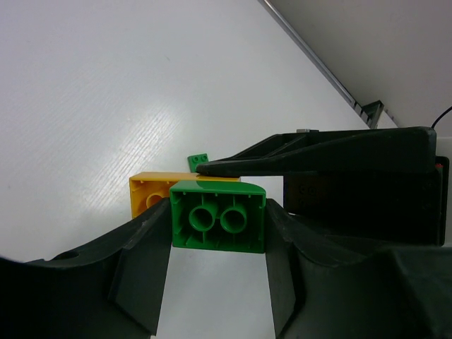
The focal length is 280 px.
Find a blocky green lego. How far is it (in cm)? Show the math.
Position in the image: (217, 215)
Opposite edges: (215, 249), (218, 181)
Apparent size = √((218 - 215)² + (249 - 181)²) = 68 px
Real size ≈ 3.4 cm
Distance from the camera = focal length · real size / apparent size = 280 · 3.4 / 68 = 14.0 cm
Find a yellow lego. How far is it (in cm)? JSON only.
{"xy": [150, 186], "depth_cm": 17.4}
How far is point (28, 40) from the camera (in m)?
0.359
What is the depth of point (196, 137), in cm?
46.1
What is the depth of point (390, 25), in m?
0.589
